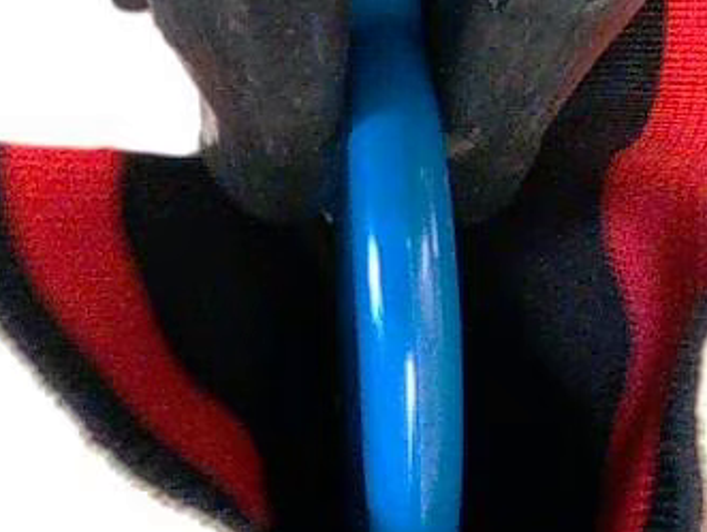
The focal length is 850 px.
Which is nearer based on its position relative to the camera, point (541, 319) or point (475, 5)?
point (475, 5)

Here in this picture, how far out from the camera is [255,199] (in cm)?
8.5

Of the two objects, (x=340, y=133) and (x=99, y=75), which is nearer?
(x=340, y=133)

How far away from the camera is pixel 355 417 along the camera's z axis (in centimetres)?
8.0

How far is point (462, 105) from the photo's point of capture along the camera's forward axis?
7.3 centimetres

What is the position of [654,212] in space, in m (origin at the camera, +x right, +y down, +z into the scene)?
(0.033, -0.006, 0.093)

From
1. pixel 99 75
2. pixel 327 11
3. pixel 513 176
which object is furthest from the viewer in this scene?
pixel 99 75

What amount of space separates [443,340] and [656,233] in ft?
0.110

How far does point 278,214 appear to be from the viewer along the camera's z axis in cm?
8.7

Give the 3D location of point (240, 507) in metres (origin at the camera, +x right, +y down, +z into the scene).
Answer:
(-0.011, 0.023, 0.081)

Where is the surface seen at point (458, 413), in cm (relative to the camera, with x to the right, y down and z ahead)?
(0.9, 1.3, 7.6)

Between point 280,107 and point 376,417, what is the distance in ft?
0.091

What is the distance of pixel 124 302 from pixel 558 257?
48mm

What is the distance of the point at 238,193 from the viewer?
0.280 ft

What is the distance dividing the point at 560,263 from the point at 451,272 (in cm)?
2.9

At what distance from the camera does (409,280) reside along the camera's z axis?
70 mm

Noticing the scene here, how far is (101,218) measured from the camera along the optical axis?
3.30 inches

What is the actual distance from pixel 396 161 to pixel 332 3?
0.014 meters

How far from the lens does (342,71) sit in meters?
0.068

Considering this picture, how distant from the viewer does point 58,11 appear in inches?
27.66

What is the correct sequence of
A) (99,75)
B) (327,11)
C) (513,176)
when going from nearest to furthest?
(327,11) < (513,176) < (99,75)

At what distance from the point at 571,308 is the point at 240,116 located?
0.145ft

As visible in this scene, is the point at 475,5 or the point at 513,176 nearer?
the point at 475,5
